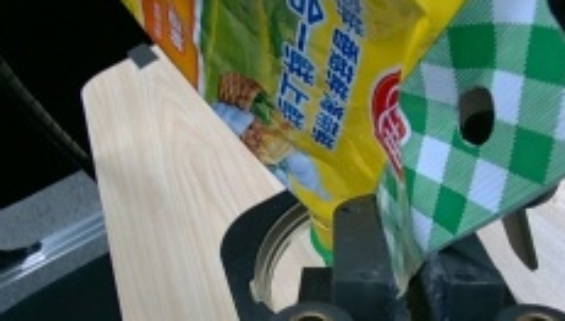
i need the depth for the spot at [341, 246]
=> The distance between the lens and the spot at [341, 246] is 87 mm.
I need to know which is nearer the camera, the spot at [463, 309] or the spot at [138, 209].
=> Out of the spot at [463, 309] and the spot at [138, 209], closest to the camera is the spot at [463, 309].
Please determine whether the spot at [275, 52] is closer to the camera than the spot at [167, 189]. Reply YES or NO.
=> YES
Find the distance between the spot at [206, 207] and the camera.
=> In this image, the depth of the spot at [206, 207] is roughly 338 mm.
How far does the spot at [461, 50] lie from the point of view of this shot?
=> Along the camera's viewing axis, the spot at [461, 50] is 69 mm out.
